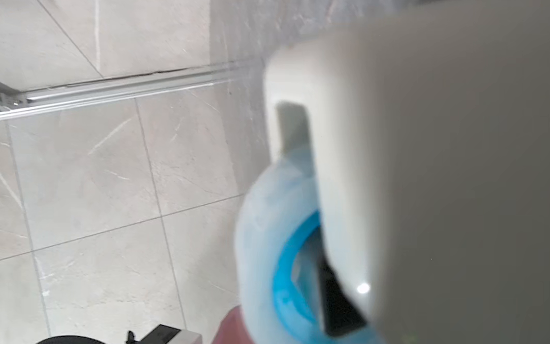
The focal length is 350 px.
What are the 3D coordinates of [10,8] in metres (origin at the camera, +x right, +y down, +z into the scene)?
(-0.349, -0.207, 0.502)

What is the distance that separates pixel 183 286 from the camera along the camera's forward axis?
0.825 meters

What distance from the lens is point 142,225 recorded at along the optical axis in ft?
2.689

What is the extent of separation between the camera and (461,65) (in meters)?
0.046

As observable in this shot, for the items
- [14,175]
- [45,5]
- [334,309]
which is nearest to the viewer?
[334,309]

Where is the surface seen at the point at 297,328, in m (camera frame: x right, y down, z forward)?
(0.005, 0.030, 0.072)

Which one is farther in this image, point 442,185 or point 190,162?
point 190,162

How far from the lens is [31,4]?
0.503m

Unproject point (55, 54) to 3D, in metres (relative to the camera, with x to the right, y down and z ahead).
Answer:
(-0.378, -0.194, 0.651)

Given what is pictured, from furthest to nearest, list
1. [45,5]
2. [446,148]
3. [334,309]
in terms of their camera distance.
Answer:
[45,5], [334,309], [446,148]

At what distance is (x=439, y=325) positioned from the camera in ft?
0.179

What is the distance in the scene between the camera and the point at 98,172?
812 millimetres

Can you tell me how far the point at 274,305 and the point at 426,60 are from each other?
52 millimetres

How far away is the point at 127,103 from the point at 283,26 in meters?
0.705

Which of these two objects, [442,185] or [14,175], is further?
[14,175]

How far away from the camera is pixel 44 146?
0.797m

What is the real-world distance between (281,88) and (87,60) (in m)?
0.738

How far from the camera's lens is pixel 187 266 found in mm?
830

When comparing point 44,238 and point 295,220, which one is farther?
point 44,238

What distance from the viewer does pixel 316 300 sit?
0.224 feet

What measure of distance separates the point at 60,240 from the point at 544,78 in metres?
0.897
